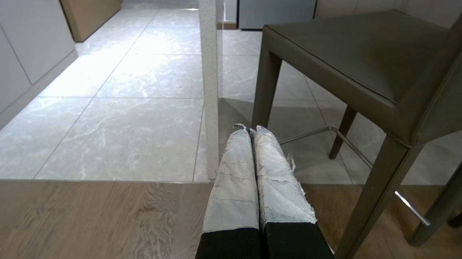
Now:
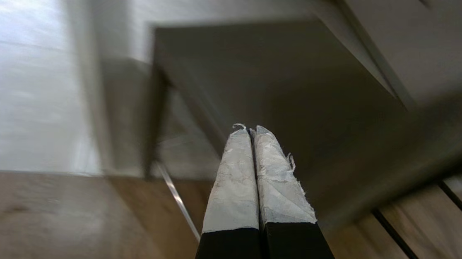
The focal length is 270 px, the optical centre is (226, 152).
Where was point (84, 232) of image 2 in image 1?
[200, 226]
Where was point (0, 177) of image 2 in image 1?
[133, 186]
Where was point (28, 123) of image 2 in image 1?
[149, 148]
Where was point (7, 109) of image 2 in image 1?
[134, 139]
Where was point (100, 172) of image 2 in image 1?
[207, 180]
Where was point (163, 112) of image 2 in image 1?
[267, 102]
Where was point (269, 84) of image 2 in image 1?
[363, 46]
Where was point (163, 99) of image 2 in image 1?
[268, 88]
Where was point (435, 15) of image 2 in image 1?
out of view
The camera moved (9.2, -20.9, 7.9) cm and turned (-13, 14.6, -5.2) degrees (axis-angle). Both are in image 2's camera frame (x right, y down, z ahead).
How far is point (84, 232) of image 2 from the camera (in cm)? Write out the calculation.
In image 1: (200, 226)
Lens distortion: small
Corrected for the turn = (200, 226) rotated by (13, -14.6, 5.2) degrees = (125, 159)
Parallax in y = 159 - 232 = -73 px
Pixels from centre = 159 - 152 = 7 px
Depth = (focal length * move down - pixels from centre * move ahead) / parallax = (270 * (-20.9) - 7 * 7.9) / (-73) = (-5643 - 55.3) / (-73) = -5698.3 / (-73) = 78.1 cm
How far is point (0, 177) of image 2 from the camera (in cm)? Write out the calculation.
In image 1: (133, 186)
Lens distortion: small
Corrected for the turn = (133, 186) rotated by (13, -14.6, 5.2) degrees = (46, 111)
Parallax in y = 111 - 177 = -66 px
Pixels from centre = 111 - 152 = -41 px
Depth = (focal length * move down - pixels from centre * move ahead) / parallax = (270 * (-20.9) - (-41) * 7.9) / (-66) = (-5643 - (-323.9)) / (-66) = -5319.1 / (-66) = 80.6 cm
